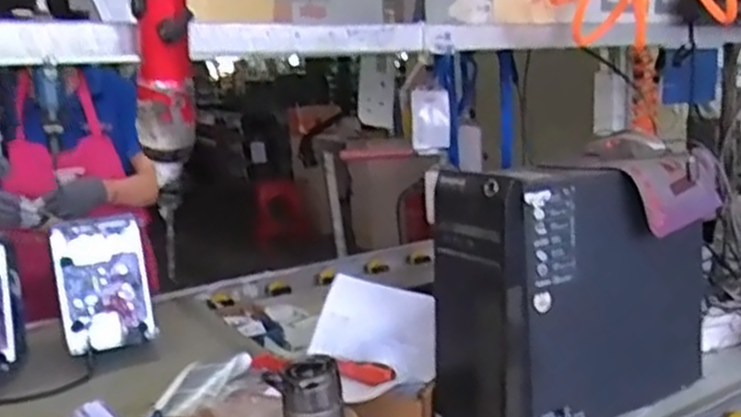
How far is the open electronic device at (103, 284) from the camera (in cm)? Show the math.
Endpoints: (89, 218), (111, 350)
Physical span ~ 25.3 cm
Span in the image = sqrt((111 - 89)**2 + (350 - 218)**2) = 134 px
Focal length ~ 730 px
Depth = focal length * physical span / span in the image = 730 * 25.3 / 134 = 137.8 cm
